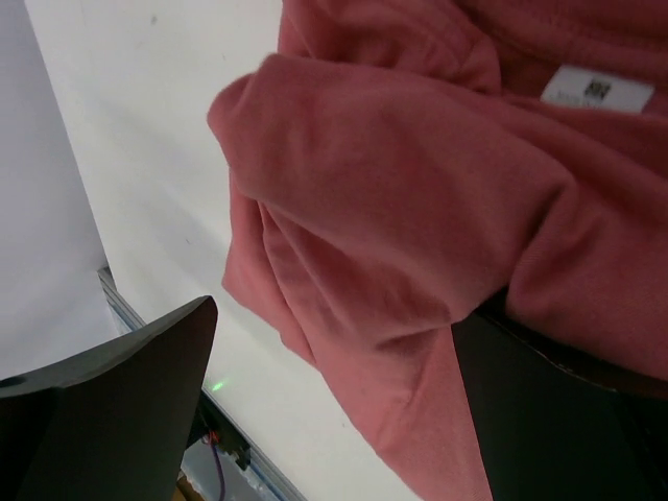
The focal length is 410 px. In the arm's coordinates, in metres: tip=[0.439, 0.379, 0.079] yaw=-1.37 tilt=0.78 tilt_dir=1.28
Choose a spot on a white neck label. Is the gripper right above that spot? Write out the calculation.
White neck label: pixel (597, 88)
Going straight down, the gripper lands at: (328, 298)
Error right in the picture: about 0.056 m
Error up in the picture: about 0.072 m
Picture right, in the arm's axes = (cos(yaw), sin(yaw)) = (cos(-1.37), sin(-1.37)) = (0.199, -0.980)
Picture up, in the arm's axes = (-sin(yaw), cos(yaw)) = (0.980, 0.199)
Move = error right * picture right + error up * picture up = 0.056 * (0.199, -0.980) + 0.072 * (0.980, 0.199) = (0.082, -0.041) m
Target = tip + move = (0.439, 0.379) + (0.082, -0.041) = (0.521, 0.338) m
Length of the move = sqrt(0.082^2 + (-0.041)^2) = 0.092 m
Lined up (within 0.02 m)? 0.092 >= 0.02, so no
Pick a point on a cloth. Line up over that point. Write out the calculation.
Cloth: pixel (418, 209)
Going straight down, the gripper lands at: (328, 298)
Error right in the picture: about 0.029 m
Error up in the picture: about 0.043 m
Picture right, in the arm's axes = (cos(yaw), sin(yaw)) = (cos(-1.37), sin(-1.37)) = (0.199, -0.980)
Picture up, in the arm's axes = (-sin(yaw), cos(yaw)) = (0.980, 0.199)
Move = error right * picture right + error up * picture up = 0.029 * (0.199, -0.980) + 0.043 * (0.980, 0.199) = (0.048, -0.020) m
Target = tip + move = (0.439, 0.379) + (0.048, -0.020) = (0.487, 0.359) m
Length of the move = sqrt(0.048^2 + (-0.020)^2) = 0.052 m
Already lined up (within 0.02 m)? 0.052 >= 0.02, so no
